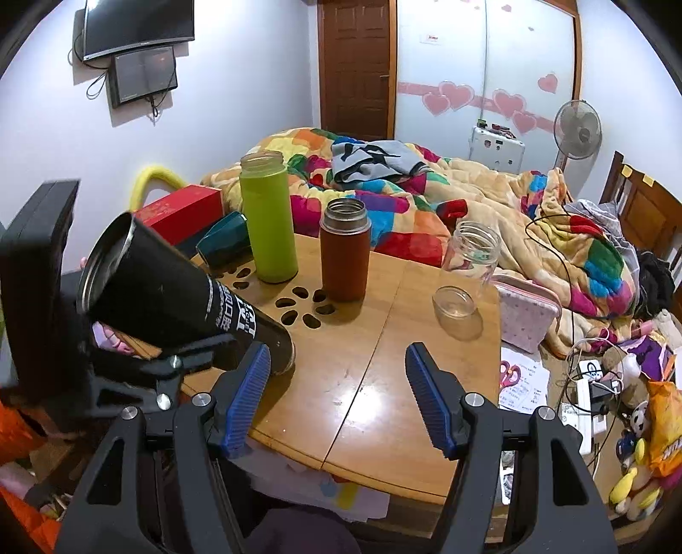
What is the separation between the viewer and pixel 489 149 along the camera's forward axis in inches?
52.86

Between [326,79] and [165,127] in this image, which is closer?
[165,127]

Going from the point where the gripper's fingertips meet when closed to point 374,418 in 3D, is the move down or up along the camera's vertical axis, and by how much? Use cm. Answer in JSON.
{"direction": "down", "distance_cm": 9.9}

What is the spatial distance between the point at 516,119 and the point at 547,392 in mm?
2060

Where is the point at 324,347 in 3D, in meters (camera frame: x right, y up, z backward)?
(-0.013, -0.075, -0.302)

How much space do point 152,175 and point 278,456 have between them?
4.875 ft

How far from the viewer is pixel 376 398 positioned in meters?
0.253

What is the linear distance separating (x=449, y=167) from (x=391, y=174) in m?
0.467

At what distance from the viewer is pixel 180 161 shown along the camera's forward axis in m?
1.301

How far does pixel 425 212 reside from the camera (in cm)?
62.4

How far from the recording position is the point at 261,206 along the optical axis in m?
0.305

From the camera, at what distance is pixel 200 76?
3.714 ft

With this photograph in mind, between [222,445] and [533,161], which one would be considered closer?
[222,445]

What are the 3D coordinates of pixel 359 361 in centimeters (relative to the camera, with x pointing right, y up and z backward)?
(2.8, -8.8, -28.8)

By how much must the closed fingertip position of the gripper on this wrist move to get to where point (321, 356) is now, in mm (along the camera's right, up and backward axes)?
(-16, -47, -163)

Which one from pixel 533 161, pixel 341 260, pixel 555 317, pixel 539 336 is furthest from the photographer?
pixel 533 161

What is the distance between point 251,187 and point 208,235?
5.83 inches

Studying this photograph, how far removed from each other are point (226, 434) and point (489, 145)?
1884mm

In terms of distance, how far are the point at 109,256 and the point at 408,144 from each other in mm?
1209

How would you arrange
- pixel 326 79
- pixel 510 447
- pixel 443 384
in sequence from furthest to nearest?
pixel 326 79 → pixel 443 384 → pixel 510 447

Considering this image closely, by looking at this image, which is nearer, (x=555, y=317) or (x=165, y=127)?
(x=555, y=317)

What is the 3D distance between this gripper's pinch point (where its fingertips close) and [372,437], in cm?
15.0

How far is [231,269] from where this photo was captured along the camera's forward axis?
0.413m

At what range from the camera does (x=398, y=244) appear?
0.599 m

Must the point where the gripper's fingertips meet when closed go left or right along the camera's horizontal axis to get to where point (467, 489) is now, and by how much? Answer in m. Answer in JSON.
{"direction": "right", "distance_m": 0.028}

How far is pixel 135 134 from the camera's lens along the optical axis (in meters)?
0.925

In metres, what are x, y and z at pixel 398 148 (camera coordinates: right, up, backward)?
(0.249, 0.529, -0.918)
